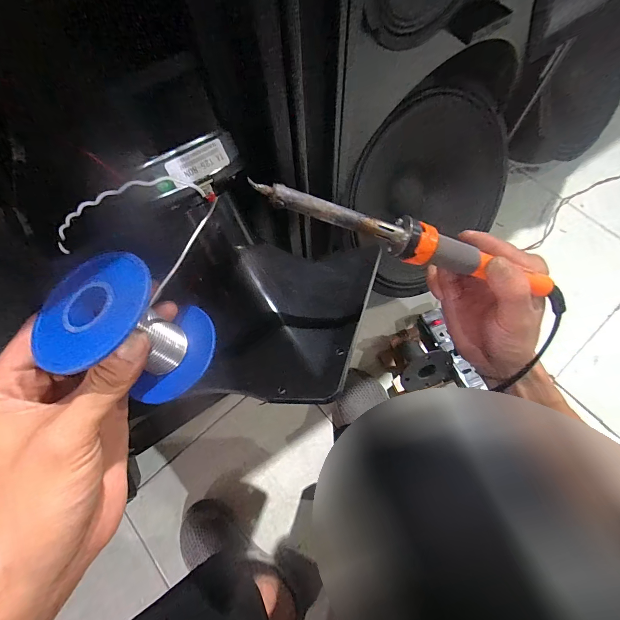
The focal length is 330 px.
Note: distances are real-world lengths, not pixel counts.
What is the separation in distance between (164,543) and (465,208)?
846mm

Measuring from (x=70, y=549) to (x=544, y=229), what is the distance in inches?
39.43

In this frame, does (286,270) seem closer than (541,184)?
Yes

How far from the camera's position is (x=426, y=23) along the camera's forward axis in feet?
1.076

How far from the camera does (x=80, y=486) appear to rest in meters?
0.150

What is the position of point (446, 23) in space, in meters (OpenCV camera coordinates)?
(0.138, -0.290, 0.337)

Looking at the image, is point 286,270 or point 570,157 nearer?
point 286,270

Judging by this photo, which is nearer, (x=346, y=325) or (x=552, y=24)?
(x=346, y=325)

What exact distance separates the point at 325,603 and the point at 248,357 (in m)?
0.583

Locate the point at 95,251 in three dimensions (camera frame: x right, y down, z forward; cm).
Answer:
(-16.5, -4.5, 25.6)

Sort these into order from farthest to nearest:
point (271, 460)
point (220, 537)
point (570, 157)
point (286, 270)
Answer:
point (570, 157) > point (271, 460) > point (220, 537) > point (286, 270)

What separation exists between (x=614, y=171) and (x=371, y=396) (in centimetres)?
90.0

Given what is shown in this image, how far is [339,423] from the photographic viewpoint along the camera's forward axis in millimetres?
667

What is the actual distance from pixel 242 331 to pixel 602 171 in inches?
42.89

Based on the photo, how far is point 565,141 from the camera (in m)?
0.767

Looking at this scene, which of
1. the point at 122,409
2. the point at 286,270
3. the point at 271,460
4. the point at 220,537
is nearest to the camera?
the point at 122,409

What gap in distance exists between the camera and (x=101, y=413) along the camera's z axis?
15.6cm

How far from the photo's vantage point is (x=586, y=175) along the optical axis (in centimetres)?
86.0

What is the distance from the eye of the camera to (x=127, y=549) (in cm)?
59.5

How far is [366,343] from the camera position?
0.705 meters

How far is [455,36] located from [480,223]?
39.7cm

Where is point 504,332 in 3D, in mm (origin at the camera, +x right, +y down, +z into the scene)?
(141, 16, 242)

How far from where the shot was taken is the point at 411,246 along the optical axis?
7.95 inches
